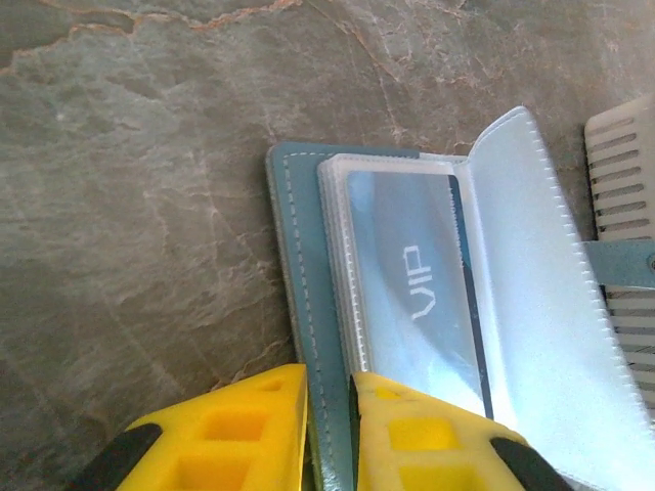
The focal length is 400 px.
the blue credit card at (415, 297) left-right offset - Right: 1 inch
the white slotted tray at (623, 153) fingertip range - 9 inches
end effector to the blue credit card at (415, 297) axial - 1 inch
